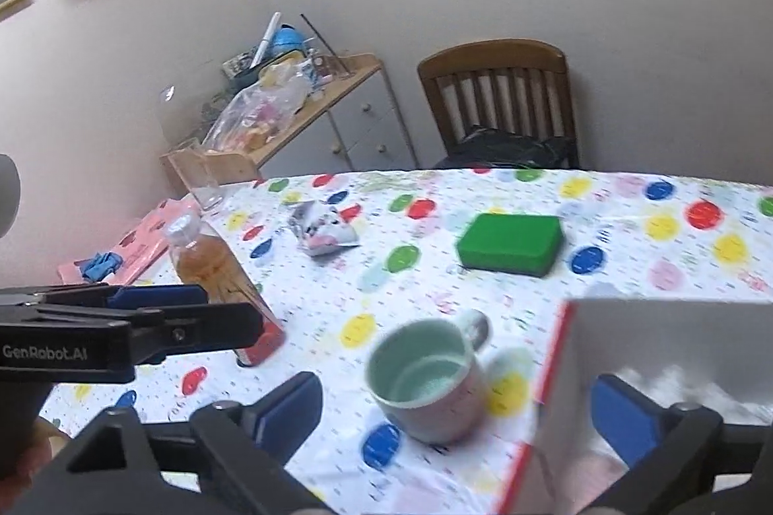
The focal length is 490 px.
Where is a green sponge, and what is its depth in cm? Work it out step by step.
Pixel: (496, 242)
Edge pixels: (458, 241), (560, 247)
Span in the image = sqrt((560 - 458)**2 + (247 - 241)**2) = 102 px
Real span ~ 10.9 cm
Depth = focal length * real span / span in the image = 490 * 10.9 / 102 = 52.4 cm
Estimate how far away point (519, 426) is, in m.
0.37
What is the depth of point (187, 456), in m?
0.09
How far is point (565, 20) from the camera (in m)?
1.07
